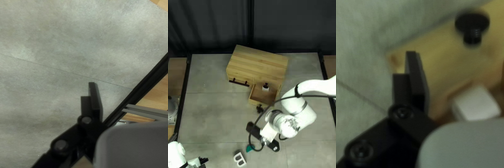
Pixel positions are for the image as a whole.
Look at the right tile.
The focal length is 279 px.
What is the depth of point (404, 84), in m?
0.13
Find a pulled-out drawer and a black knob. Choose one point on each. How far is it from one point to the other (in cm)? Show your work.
Pulled-out drawer: at (439, 50), depth ≈ 26.9 cm
Black knob: at (472, 23), depth ≈ 24.9 cm
Difference in the image plane ≈ 3.5 cm
Depth difference = 26.9 - 24.9 = 2.0 cm
Distance = √(difference in the image plane² + depth difference²) = √(3.5² + 2.0²) = 4.0 cm
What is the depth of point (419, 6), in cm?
27.5
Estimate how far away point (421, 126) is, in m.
0.10
